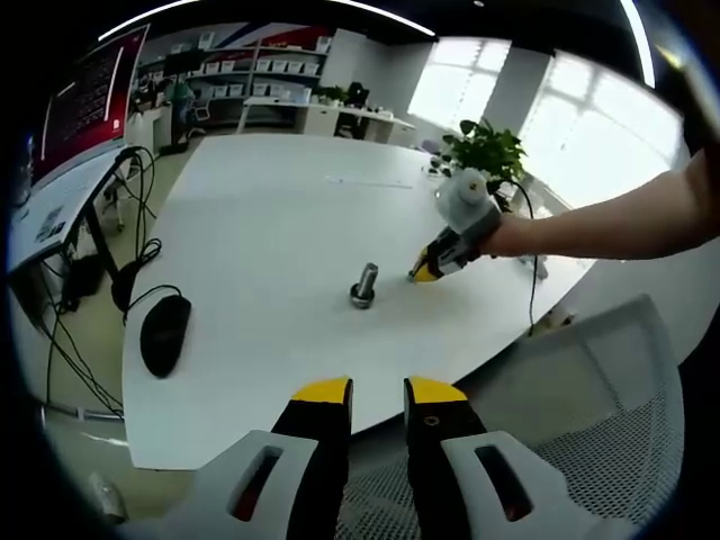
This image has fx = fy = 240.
Input: What depth would a depth sensor at the camera report for the spot at pixel 240,281? I need it in inches. Just the number.
Output: 12.2
Input: What's the z-distance of the spot at pixel 253,402 from the camera? I need it in inches. Just the number.
Output: 8.1
Input: What's the range from the camera to the spot at pixel 429,163? I need it in inches. Just the number.
Output: 46.8
Input: I need to know: is the spot at pixel 228,176 nearer the camera than the spot at pixel 372,187 is?
Output: Yes
